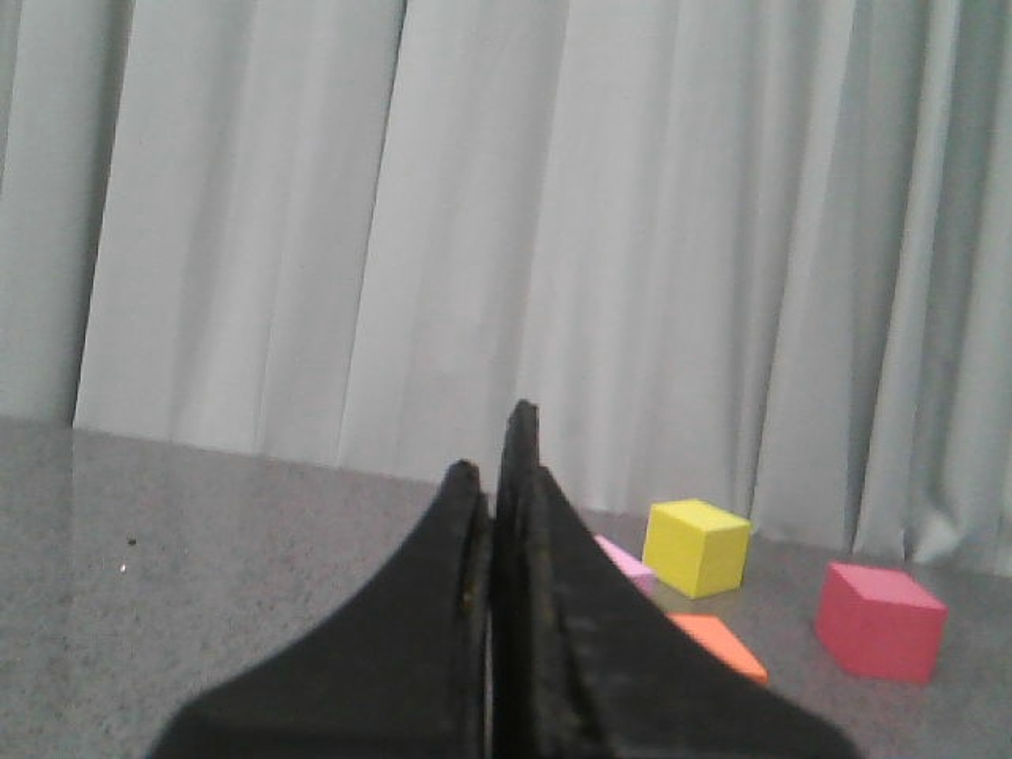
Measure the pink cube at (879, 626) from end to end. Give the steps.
Real size ~ 8.5 cm
Opposite edges: (870, 676), (891, 569)
Apparent size = sqrt((891 - 870)**2 + (676 - 569)**2) = 109 px
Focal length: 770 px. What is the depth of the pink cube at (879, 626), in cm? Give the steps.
Distance from the camera = focal length * real size / apparent size = 770 * 8.5 / 109 = 60.0 cm
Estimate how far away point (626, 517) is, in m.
0.818
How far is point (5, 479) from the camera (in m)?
0.680
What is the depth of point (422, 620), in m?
0.073
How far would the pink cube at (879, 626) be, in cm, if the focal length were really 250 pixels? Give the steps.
Distance from the camera = focal length * real size / apparent size = 250 * 8.5 / 109 = 19.5 cm
